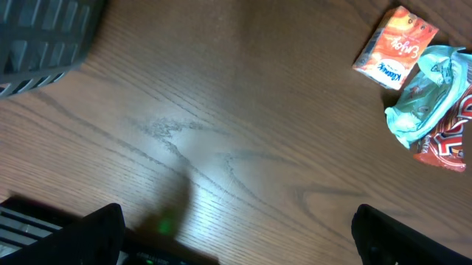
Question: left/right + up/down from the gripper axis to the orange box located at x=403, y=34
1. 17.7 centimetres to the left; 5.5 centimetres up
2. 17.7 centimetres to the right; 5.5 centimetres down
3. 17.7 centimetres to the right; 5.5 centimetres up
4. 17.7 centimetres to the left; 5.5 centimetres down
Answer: 3. 17.7 centimetres to the right; 5.5 centimetres up

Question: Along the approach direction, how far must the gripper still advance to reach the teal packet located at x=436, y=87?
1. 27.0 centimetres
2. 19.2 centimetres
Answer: 2. 19.2 centimetres

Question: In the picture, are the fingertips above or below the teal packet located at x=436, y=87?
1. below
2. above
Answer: 1. below

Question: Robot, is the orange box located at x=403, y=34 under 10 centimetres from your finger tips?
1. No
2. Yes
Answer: 1. No

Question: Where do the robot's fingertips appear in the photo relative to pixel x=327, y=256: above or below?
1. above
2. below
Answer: 1. above

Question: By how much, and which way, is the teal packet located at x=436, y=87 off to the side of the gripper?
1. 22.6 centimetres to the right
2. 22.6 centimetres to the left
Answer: 1. 22.6 centimetres to the right

